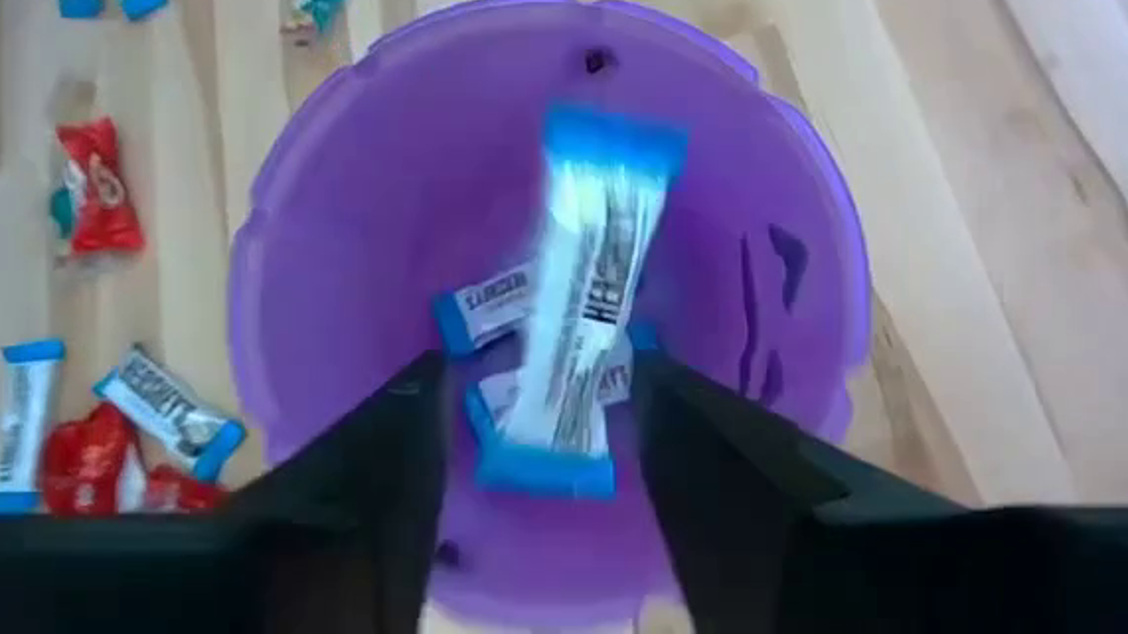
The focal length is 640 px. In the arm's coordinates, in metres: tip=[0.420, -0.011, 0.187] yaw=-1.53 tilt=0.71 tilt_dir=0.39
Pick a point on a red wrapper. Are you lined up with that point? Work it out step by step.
Red wrapper: at (109, 230)
Spot straight below the gripper: (637, 436)
Offset right in the picture ≈ -0.288 m
Offset up in the picture ≈ 0.115 m
Picture right, in the arm's axes = (cos(yaw), sin(yaw)) = (cos(-1.53), sin(-1.53)) = (0.041, -0.999)
Picture up, in the arm's axes = (-sin(yaw), cos(yaw)) = (0.999, 0.041)
Move = offset right · picture right + offset up · picture up = -0.288 · (0.041, -0.999) + 0.115 · (0.999, 0.041) = (0.103, 0.292) m
Goal = tip + move = (0.420, -0.011) + (0.103, 0.292) = (0.523, 0.281) m
Distance to move = √(0.103² + 0.292²) = 0.310 m
Lined up (within 0.02 m)? 0.310 ≥ 0.02, so no
